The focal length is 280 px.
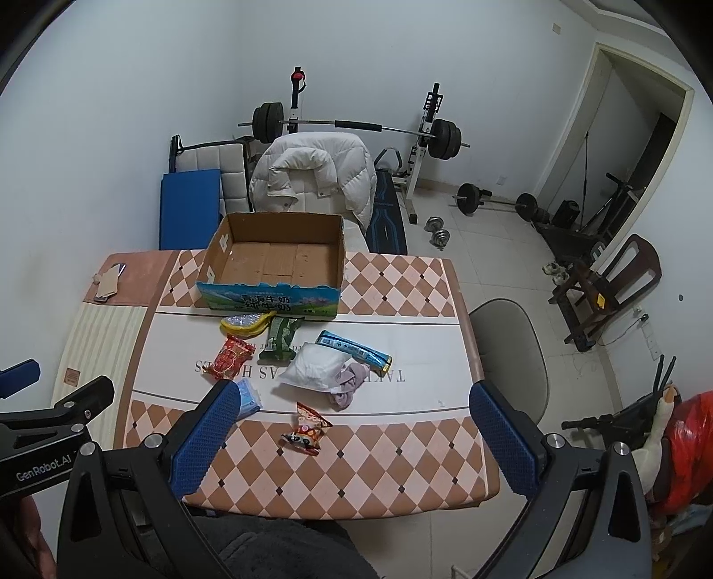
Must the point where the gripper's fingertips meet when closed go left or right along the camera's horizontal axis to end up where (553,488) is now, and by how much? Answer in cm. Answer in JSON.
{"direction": "right", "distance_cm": 5.3}

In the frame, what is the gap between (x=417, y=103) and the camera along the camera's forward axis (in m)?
1.701

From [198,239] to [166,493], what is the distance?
1226 millimetres

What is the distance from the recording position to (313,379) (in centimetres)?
48.8

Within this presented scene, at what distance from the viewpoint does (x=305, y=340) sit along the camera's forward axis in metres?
0.602

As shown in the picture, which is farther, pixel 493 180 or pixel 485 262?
pixel 493 180

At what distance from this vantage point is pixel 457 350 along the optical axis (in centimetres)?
63.3

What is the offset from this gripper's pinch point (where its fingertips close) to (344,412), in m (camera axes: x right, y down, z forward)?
(-0.022, 0.186, 0.391)

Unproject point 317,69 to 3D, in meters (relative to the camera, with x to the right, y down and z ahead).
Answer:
(-0.271, -1.689, 1.456)

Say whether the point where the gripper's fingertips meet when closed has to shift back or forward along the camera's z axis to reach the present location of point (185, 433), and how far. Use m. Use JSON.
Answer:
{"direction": "back", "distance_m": 0.057}

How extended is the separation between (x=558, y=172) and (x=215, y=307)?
312.4 centimetres

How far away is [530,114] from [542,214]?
1.090m

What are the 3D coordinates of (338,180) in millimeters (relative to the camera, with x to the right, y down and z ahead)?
(-77, -558, 1178)

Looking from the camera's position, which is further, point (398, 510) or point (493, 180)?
point (493, 180)

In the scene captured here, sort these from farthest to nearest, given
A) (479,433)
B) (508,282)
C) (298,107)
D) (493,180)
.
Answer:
(493,180) > (508,282) > (298,107) > (479,433)

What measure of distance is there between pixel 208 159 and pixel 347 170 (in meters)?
0.660

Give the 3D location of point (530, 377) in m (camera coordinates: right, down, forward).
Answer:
(0.383, 0.167, 0.493)

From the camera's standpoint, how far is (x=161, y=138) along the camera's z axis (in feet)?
2.699

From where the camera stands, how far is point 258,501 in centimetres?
38.9

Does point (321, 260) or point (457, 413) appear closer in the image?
point (457, 413)

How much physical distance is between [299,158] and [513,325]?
102.5 cm

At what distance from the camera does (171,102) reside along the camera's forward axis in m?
0.787

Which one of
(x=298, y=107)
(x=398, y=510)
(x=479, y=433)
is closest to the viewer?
(x=398, y=510)

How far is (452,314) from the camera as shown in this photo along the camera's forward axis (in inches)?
27.38

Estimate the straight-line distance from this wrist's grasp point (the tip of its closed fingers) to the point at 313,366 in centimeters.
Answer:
38.7

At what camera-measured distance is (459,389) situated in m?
0.572

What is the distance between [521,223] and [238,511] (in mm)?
3011
